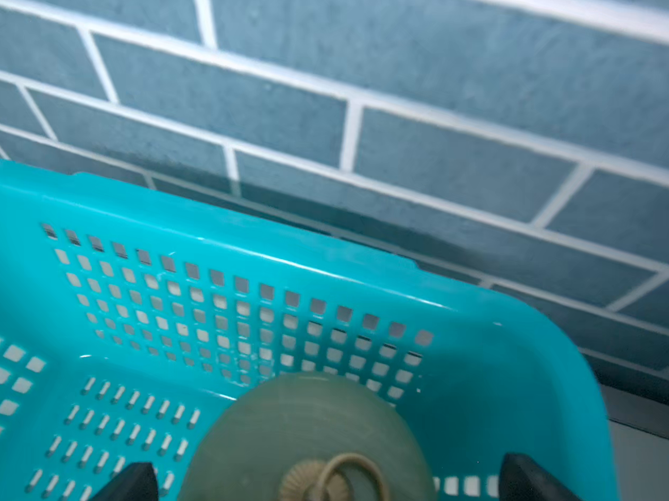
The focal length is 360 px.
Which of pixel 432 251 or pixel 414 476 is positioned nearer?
pixel 414 476

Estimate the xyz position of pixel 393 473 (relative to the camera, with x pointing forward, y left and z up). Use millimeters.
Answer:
(109, -18, -64)

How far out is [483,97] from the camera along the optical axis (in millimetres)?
139

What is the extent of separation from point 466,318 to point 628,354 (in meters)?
0.160

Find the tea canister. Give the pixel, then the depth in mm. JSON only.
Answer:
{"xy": [299, 429], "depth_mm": 114}

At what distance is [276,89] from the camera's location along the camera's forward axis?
0.540 feet

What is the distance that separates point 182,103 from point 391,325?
0.147 meters

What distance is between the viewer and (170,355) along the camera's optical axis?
0.188 m

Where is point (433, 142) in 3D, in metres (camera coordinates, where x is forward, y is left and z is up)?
(0.159, -0.043, 0.043)

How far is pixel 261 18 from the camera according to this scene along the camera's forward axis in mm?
144

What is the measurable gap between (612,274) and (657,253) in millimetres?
20

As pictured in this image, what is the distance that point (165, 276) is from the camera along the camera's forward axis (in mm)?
150

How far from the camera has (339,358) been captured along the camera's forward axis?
6.55 inches

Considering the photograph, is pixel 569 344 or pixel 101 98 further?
pixel 101 98

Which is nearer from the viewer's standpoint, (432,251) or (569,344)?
(569,344)

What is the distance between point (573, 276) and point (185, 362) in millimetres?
207

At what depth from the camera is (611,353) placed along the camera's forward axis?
0.738 ft

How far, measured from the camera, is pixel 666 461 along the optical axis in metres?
0.220
